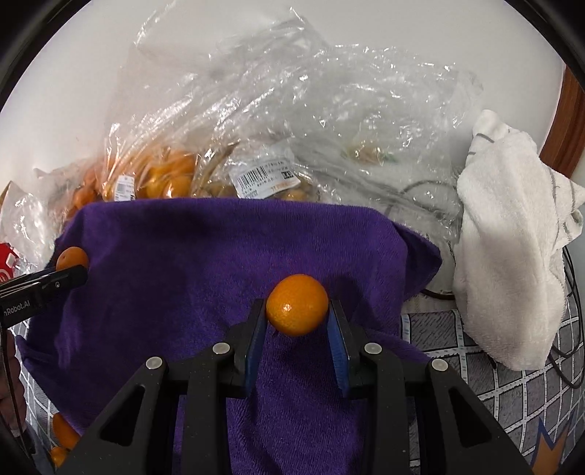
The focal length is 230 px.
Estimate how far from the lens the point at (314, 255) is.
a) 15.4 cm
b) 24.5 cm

a

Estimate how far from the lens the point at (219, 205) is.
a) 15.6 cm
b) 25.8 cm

a

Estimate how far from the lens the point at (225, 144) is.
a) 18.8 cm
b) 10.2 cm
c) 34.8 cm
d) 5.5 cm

a

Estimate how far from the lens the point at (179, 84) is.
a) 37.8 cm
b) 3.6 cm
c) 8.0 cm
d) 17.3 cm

d

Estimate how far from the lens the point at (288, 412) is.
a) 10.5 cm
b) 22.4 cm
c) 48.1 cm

a

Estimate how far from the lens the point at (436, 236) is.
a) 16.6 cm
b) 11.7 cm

a

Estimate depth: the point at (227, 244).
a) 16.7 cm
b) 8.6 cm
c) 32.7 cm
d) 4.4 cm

a

